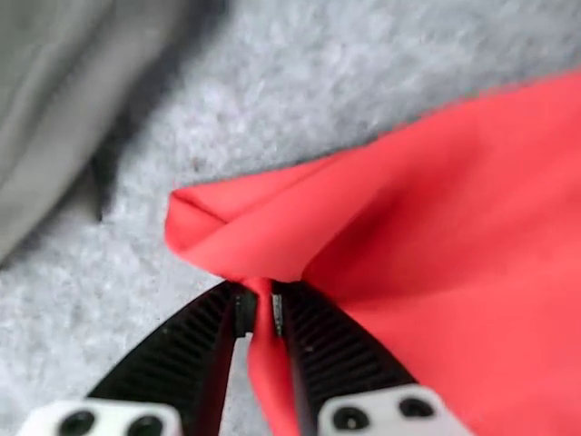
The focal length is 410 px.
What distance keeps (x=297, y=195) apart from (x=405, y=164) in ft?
0.09

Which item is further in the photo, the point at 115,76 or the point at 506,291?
the point at 506,291

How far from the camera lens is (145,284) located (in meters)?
0.14

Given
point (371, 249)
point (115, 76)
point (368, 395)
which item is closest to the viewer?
point (368, 395)

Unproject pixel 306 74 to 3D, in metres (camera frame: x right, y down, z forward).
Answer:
(0.006, -0.033, 0.099)

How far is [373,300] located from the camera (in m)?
0.13

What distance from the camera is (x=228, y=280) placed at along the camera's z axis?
119 mm

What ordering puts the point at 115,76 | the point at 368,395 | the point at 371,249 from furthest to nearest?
the point at 371,249, the point at 115,76, the point at 368,395

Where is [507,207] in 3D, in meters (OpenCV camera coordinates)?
(0.062, -0.002, 0.113)

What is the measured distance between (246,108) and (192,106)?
14 mm

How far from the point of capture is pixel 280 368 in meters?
0.12

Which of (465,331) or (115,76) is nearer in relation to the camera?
(115,76)

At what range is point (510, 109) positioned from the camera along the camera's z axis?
10.0cm

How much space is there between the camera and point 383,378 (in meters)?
0.08

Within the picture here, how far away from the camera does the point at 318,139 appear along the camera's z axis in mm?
108

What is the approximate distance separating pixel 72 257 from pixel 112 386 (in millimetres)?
62

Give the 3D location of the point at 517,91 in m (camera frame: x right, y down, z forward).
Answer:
(0.056, -0.029, 0.098)

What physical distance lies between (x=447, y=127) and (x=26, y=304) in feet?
0.47

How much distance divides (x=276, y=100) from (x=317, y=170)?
0.067ft

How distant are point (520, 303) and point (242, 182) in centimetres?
9.5

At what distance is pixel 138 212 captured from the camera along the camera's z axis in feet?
0.40

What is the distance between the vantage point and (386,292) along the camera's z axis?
13.1cm

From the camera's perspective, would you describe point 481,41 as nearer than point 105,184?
Yes
